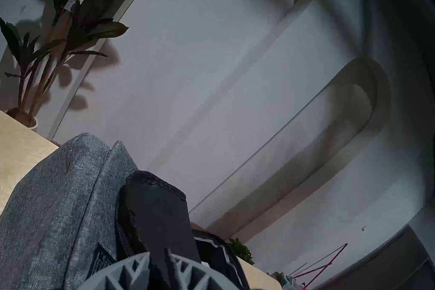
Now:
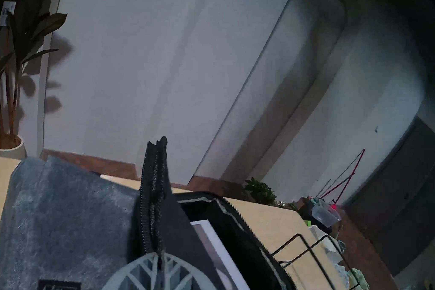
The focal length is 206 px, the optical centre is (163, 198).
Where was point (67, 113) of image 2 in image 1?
[88, 117]
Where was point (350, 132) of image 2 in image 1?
[338, 224]
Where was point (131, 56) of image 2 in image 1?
[167, 90]
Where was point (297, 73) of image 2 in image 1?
[306, 157]
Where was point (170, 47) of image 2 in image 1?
[204, 95]
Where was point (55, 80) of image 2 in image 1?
[91, 82]
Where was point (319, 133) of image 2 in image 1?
[309, 217]
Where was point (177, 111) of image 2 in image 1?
[190, 153]
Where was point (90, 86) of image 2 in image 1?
[120, 102]
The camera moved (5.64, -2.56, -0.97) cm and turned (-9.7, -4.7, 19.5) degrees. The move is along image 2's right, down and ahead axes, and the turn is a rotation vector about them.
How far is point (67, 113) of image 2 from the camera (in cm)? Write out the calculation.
Match in image 1: (88, 117)
Lens distortion: too large to triangulate
Depth ≈ 147.0 cm
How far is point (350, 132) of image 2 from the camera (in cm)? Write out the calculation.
Match in image 1: (338, 224)
Lens distortion: too large to triangulate
Depth ≈ 188.2 cm
